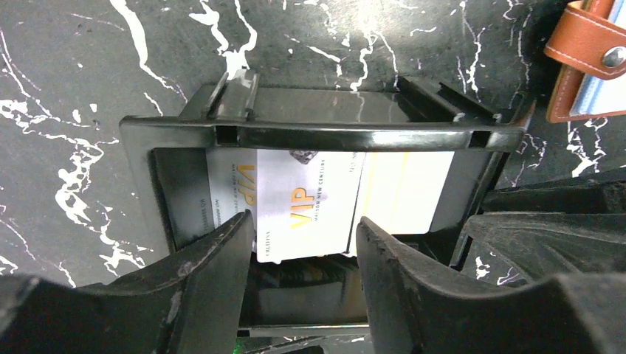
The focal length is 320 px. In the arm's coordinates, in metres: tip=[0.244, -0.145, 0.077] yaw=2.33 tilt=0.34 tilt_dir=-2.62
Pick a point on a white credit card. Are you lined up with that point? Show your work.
White credit card: pixel (307, 186)
Going straight down, the gripper lands at: (299, 192)
Gap right in the image ≈ 0.004 m
Gap up in the image ≈ 0.003 m
Image right, in the arm's axes = (cos(yaw), sin(yaw)) = (cos(2.33), sin(2.33)) = (-0.688, 0.725)
Image up, in the arm's axes = (-sin(yaw), cos(yaw)) = (-0.725, -0.688)
Move = gap right × image right + gap up × image up = 0.004 × (-0.688, 0.725) + 0.003 × (-0.725, -0.688) = (-0.005, 0.001) m
Goal = tip + move = (0.244, -0.145) + (-0.005, 0.001) = (0.239, -0.144) m
Length of the move = √((-0.005)² + 0.001²) = 0.005 m
Lined up (within 0.02 m)? 0.005 < 0.02, so yes
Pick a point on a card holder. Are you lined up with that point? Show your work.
Card holder: pixel (585, 36)
Going straight down, the gripper lands at: (299, 192)
Gap right in the image ≈ 0.136 m
Gap up in the image ≈ 0.074 m
Image right, in the arm's axes = (cos(yaw), sin(yaw)) = (cos(2.33), sin(2.33)) = (-0.688, 0.725)
Image up, in the arm's axes = (-sin(yaw), cos(yaw)) = (-0.725, -0.688)
Move = gap right × image right + gap up × image up = 0.136 × (-0.688, 0.725) + 0.074 × (-0.725, -0.688) = (-0.147, 0.048) m
Goal = tip + move = (0.244, -0.145) + (-0.147, 0.048) = (0.097, -0.097) m
Length of the move = √((-0.147)² + 0.048²) = 0.155 m
Lined up (within 0.02 m)? 0.155 ≥ 0.02, so no
